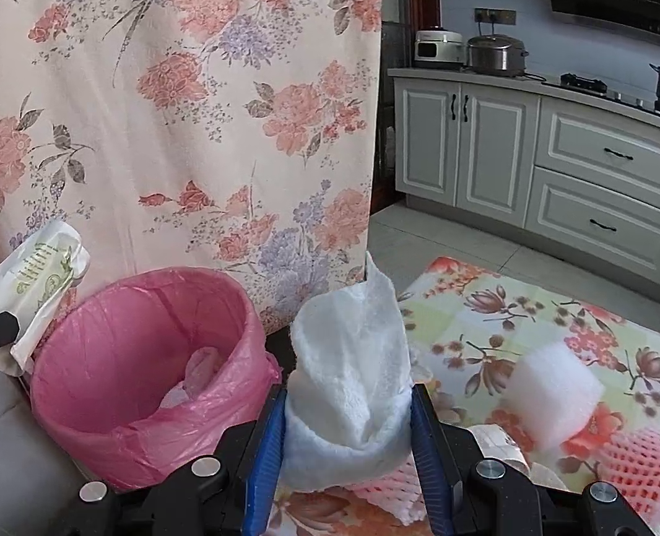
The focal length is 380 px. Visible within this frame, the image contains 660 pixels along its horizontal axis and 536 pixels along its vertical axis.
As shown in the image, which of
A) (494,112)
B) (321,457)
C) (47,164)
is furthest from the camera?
(494,112)

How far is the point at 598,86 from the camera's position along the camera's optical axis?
124.3 cm

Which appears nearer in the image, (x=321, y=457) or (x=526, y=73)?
(x=321, y=457)

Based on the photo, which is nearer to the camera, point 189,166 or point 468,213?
point 189,166

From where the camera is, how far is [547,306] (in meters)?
0.407

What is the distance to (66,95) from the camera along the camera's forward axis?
0.313m

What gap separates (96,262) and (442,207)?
180.4cm

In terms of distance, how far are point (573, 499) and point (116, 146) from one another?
481 mm

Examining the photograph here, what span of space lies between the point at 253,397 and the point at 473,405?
19.3 cm

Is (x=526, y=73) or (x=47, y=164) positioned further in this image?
(x=526, y=73)

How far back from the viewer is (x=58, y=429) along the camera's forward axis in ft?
0.724

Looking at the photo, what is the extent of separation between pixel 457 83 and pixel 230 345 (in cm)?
162.6

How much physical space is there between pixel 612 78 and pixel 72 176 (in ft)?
7.026

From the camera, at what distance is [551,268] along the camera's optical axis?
5.011 feet

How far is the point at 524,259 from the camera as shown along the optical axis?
1.608m

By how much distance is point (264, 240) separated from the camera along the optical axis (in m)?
0.577

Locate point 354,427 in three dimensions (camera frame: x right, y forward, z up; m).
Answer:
(0.006, 0.097, -0.043)

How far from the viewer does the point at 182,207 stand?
18.43 inches

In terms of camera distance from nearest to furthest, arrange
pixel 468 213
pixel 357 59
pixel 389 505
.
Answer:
1. pixel 389 505
2. pixel 357 59
3. pixel 468 213

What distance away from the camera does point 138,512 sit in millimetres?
62

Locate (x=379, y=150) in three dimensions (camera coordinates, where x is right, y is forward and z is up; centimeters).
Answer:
(28.7, 220.3, 70.5)

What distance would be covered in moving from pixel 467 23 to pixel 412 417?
7.883 ft

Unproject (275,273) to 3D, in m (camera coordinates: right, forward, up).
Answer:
(-0.087, 0.614, -0.009)
